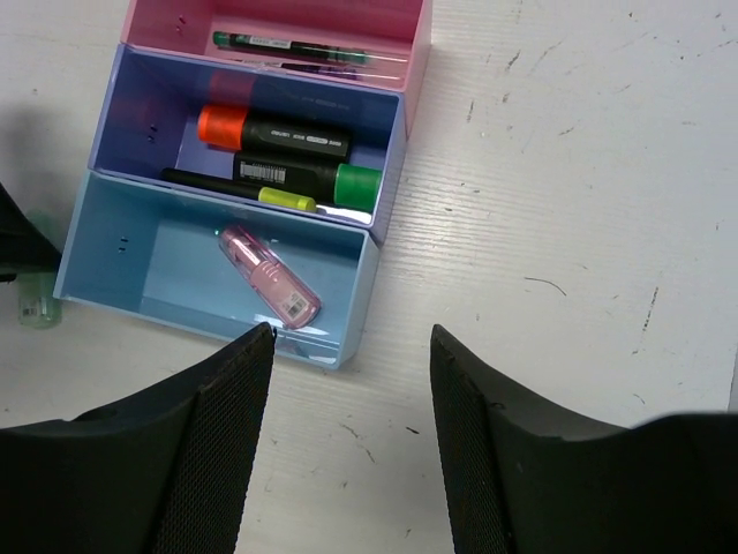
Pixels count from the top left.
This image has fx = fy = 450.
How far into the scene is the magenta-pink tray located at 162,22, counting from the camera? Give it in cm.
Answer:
27.6
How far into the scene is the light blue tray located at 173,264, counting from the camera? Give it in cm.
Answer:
31.8
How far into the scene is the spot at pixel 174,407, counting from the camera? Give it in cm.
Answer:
8.0
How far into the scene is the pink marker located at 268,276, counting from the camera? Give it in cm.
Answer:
29.7
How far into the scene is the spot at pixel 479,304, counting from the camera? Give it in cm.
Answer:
29.6
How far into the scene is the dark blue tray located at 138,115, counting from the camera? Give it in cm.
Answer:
27.5
